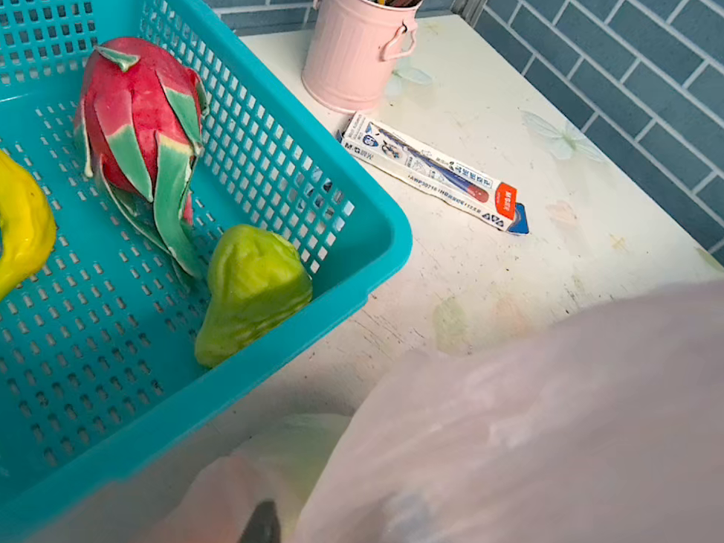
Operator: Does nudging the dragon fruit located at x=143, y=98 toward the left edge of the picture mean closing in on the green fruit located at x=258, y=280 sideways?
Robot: No.
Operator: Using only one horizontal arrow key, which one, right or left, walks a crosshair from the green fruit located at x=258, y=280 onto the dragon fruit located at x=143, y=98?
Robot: Left.
